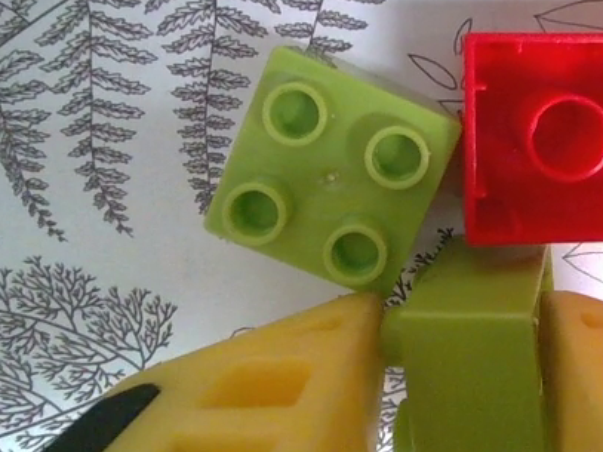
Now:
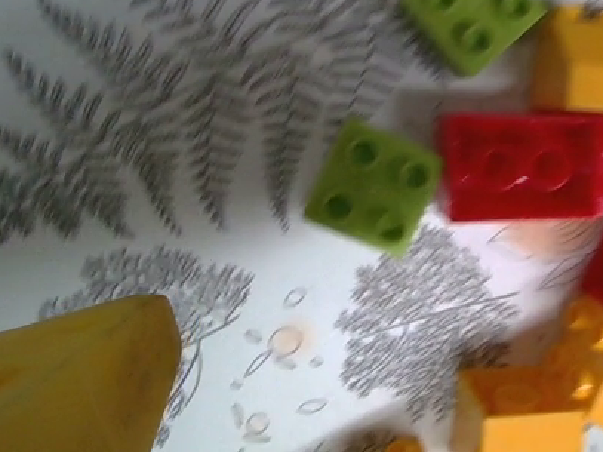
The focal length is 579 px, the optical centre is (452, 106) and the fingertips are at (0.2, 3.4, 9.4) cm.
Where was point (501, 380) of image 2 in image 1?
out of view
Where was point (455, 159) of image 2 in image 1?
[480, 121]
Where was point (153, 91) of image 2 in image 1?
out of view
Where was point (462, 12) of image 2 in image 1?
out of view
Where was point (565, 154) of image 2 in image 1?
out of view
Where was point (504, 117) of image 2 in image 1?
[580, 37]
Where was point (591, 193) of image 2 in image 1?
out of view
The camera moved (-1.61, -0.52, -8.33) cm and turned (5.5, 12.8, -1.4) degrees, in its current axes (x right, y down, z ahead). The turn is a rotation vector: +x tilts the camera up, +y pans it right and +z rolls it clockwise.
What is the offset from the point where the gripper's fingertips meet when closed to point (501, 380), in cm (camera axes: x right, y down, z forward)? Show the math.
In image 1: out of view, so can't triangulate
Depth by eye ≈ 18.4 cm
Right of the camera = (x - centre x) × depth / focal length = (501 - 452) × 18.4 / 579 = 1.6 cm
Down from the camera = (y - centre y) × depth / focal length = (380 - 106) × 18.4 / 579 = 8.7 cm
From the fingertips = (right, down, depth) - fingertips = (1.6, 8.7, 18.4) - (0.2, 3.4, 9.4) = (1.4, 5.3, 9.0) cm
Would closing now pinch that exact spot? no
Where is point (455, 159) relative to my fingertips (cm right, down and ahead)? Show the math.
In image 1: (480, 121)
Lens distortion: small
Corrected for the turn = (480, 121) rotated by (-5.5, -12.8, 1.4) degrees = (348, 177)
Parallax in x = 348 - 455 = -107 px
Pixels from centre = 348 - 452 = -104 px
Depth = (focal length × move right - pixels from centre × move ahead) / parallax = (579 × (-1.61) - (-104) × (-8.33)) / (-107) = (-932.19 - 866.32) / (-107) = -1798.51 / (-107) = 16.8 cm
Right of the camera = (x - centre x) × depth / focal length = (455 - 452) × 16.8 / 579 = 0.1 cm
Down from the camera = (y - centre y) × depth / focal length = (159 - 106) × 16.8 / 579 = 1.5 cm
From the fingertips = (right, down, depth) - fingertips = (0.1, 1.5, 16.8) - (0.2, 3.4, 9.4) = (-0.1, -1.9, 7.4) cm
Would closing now pinch that exact spot? no
